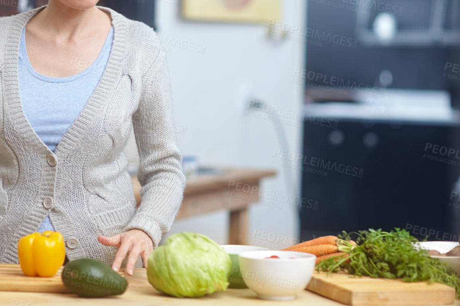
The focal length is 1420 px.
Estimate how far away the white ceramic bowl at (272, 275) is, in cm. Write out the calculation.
Opposite edges: (240, 267), (314, 267)
True size ≈ 12.8 cm
Size in pixels = 314 - 240 = 74 px
Distance from the camera = focal length * true size / size in pixels = 1420 * 12.8 / 74 = 245.6 cm
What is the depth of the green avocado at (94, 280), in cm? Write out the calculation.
Opposite edges: (62, 279), (126, 279)
True size ≈ 11.1 cm
Size in pixels = 126 - 62 = 64 px
Distance from the camera = focal length * true size / size in pixels = 1420 * 11.1 / 64 = 246.3 cm
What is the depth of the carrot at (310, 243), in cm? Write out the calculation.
Opposite edges: (281, 249), (336, 243)
True size ≈ 10.3 cm
Size in pixels = sqrt((336 - 281)^2 + (249 - 243)^2) = 55 px
Distance from the camera = focal length * true size / size in pixels = 1420 * 10.3 / 55 = 265.9 cm
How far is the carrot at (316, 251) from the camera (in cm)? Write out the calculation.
Opposite edges: (294, 251), (336, 245)
True size ≈ 8.0 cm
Size in pixels = sqrt((336 - 294)^2 + (251 - 245)^2) = 42 px
Distance from the camera = focal length * true size / size in pixels = 1420 * 8.0 / 42 = 270.5 cm
